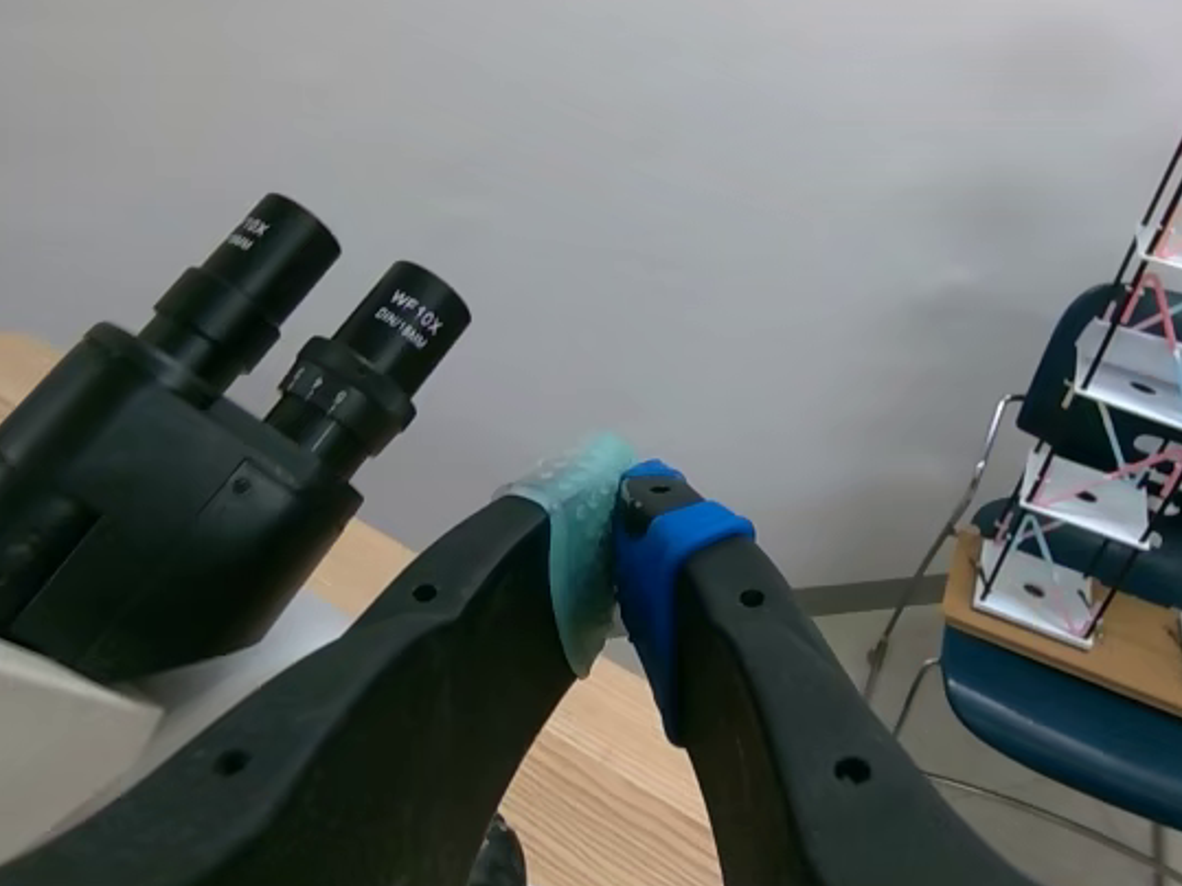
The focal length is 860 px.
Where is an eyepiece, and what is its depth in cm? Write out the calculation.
Location: (382, 354)
Edges: (312, 449), (432, 274)
Apparent size = √((432 - 312)² + (449 - 274)²) = 212 px
Actual size ≈ 6.2 cm
Distance from the camera = focal length · actual size / apparent size = 860 · 6.2 / 212 = 25.2 cm
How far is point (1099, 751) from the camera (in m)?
0.990
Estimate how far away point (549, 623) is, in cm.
10.9
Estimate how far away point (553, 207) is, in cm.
105.2
